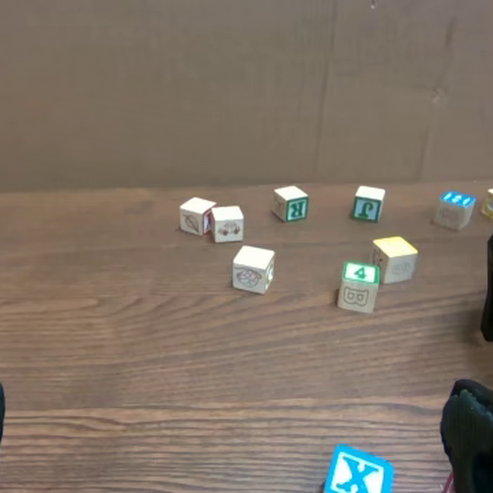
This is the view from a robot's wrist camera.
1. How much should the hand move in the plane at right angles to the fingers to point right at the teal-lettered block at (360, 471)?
79 mm to the right and 127 mm down should do it.
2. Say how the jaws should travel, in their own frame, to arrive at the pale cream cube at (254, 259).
Measured from the fingertips in the gripper's frame, the pale cream cube at (254, 259) lies 43 mm to the right, 111 mm down and 280 mm forward.
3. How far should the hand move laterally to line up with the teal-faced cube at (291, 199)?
Approximately 96 mm to the right.
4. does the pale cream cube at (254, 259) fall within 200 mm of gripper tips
No.
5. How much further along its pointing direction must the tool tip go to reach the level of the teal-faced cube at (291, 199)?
407 mm more.
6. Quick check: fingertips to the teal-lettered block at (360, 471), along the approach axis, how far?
80 mm.
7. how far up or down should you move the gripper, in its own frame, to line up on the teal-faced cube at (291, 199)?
In the gripper's frame, the vertical correction needed to align with the teal-faced cube at (291, 199) is 100 mm down.
